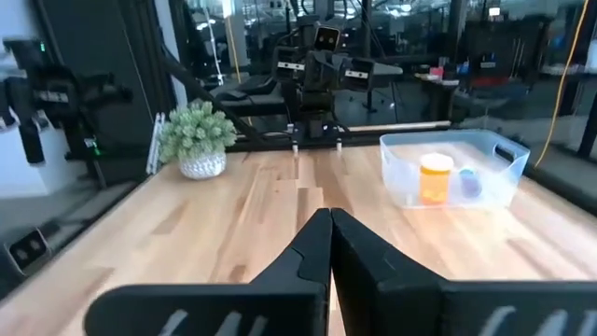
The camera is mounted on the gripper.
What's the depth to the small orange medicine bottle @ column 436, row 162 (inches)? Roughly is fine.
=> Roughly 17 in.
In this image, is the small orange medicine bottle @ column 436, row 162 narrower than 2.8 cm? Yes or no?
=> No.
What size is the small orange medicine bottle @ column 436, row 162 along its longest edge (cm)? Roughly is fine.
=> Roughly 8 cm.
